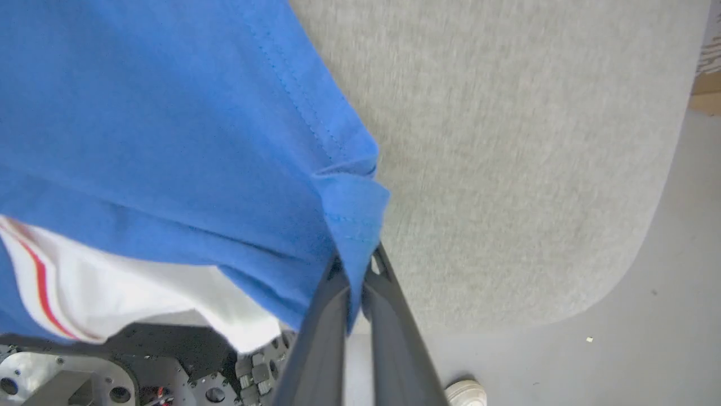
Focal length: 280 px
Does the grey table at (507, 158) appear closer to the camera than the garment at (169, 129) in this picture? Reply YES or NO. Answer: NO
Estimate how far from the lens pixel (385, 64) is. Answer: ~12.2 centimetres
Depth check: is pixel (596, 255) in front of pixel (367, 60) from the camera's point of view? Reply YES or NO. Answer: NO
